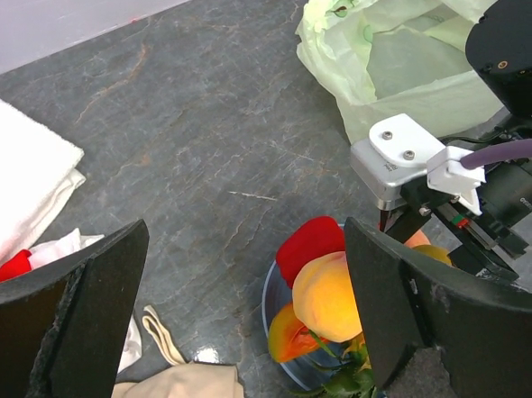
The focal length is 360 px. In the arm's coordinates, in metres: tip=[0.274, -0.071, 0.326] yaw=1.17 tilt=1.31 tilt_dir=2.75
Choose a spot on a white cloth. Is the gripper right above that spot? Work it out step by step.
White cloth: at (0, 173)
Spot straight below the gripper: (257, 304)
Gap right in the image ≈ -0.331 m
Gap up in the image ≈ 0.156 m
Image right, in the arm's axes = (cos(yaw), sin(yaw)) = (cos(1.17), sin(1.17)) = (0.390, 0.921)
Image up, in the arm's axes = (-sin(yaw), cos(yaw)) = (-0.921, 0.390)
Move = gap right × image right + gap up × image up = -0.331 × (0.390, 0.921) + 0.156 × (-0.921, 0.390) = (-0.273, -0.244) m
Goal = tip + move = (0.274, -0.071) + (-0.273, -0.244) = (0.001, -0.315) m
Distance to move = √((-0.273)² + (-0.244)²) = 0.366 m
Lined up (within 0.02 m)? 0.366 ≥ 0.02, so no
